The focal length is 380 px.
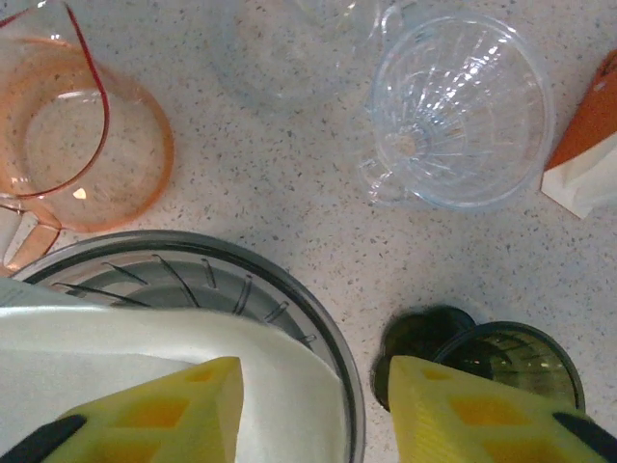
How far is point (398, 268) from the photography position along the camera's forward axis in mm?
281

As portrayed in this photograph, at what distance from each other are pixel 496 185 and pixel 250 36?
192 millimetres

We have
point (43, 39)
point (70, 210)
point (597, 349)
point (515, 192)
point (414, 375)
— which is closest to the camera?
point (414, 375)

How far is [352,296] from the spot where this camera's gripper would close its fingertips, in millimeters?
185

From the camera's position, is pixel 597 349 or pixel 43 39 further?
pixel 597 349

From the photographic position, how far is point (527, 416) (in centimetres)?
6.2

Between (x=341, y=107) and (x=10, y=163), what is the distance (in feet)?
0.732

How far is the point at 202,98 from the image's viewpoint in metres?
0.258

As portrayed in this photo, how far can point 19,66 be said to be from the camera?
0.240m

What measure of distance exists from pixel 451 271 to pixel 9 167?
0.313 metres

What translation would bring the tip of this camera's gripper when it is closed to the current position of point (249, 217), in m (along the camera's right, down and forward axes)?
(-0.044, -0.047, 0.170)

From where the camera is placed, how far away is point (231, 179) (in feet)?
0.858

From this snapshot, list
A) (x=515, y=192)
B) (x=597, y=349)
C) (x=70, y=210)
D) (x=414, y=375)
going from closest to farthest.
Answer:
(x=414, y=375)
(x=515, y=192)
(x=70, y=210)
(x=597, y=349)

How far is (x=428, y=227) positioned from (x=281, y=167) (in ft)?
0.387

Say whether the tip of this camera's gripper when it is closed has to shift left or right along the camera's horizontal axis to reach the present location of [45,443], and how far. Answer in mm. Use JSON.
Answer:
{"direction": "left", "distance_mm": 41}

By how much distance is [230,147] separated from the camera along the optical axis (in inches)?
10.29

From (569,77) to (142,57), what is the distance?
0.327 metres

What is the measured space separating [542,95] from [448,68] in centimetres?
5.4

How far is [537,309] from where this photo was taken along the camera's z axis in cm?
29.9

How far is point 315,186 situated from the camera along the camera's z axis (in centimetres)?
27.1

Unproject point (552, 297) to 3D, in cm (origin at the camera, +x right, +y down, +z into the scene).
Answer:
(19.6, 5.0, 30.1)

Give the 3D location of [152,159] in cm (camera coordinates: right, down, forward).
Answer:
(-10.6, -5.1, 25.3)

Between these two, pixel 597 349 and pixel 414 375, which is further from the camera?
pixel 597 349

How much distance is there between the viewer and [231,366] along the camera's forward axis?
0.084 metres

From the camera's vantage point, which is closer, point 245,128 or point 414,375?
point 414,375

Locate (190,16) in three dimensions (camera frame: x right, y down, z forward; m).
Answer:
(-0.082, -0.150, 0.257)

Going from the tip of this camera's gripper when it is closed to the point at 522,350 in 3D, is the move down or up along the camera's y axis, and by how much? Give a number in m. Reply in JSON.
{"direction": "down", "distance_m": 0.034}
